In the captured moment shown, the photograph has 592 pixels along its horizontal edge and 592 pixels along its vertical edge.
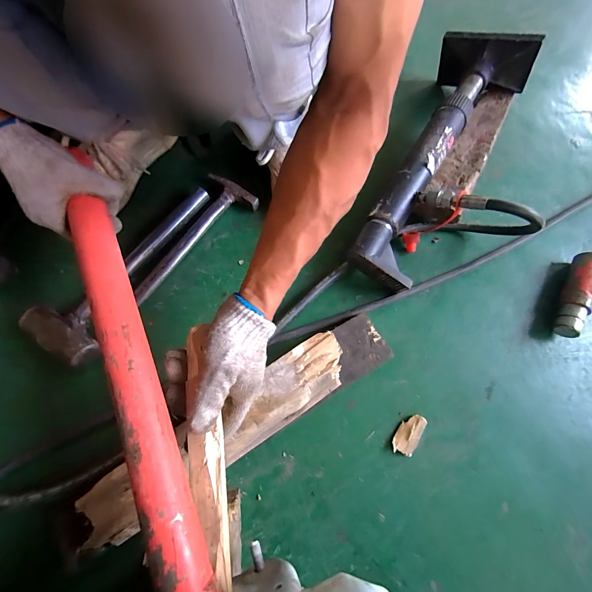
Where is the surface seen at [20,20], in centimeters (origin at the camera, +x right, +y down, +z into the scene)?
(-20.8, -20.9, 22.1)

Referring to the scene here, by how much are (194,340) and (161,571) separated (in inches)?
7.34

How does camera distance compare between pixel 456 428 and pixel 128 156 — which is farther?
pixel 128 156

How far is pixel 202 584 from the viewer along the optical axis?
219 mm

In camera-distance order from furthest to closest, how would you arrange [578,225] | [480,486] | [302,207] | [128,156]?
[578,225] → [128,156] → [480,486] → [302,207]

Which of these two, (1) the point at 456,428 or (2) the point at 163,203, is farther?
(2) the point at 163,203

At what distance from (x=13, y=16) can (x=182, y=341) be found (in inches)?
13.84

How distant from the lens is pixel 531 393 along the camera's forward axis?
427mm

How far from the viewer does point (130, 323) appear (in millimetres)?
287

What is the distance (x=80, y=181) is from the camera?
1.036 ft

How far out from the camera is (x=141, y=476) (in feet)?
0.770

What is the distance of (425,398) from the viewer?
1.374 ft

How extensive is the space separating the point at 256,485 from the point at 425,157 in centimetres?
54.0

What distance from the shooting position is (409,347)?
1.435 ft

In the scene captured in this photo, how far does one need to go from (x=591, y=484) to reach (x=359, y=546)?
0.322 meters

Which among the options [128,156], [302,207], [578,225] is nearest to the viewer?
[302,207]

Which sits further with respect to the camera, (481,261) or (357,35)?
(481,261)

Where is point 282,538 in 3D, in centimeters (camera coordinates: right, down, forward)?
(-1.7, 30.4, 36.4)

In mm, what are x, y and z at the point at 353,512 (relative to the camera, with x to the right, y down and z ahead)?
(74, 277, 373)

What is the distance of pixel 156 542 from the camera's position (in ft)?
0.722

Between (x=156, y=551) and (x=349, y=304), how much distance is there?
35.1 centimetres

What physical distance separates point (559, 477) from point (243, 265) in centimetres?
53.3

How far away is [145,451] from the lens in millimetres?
242
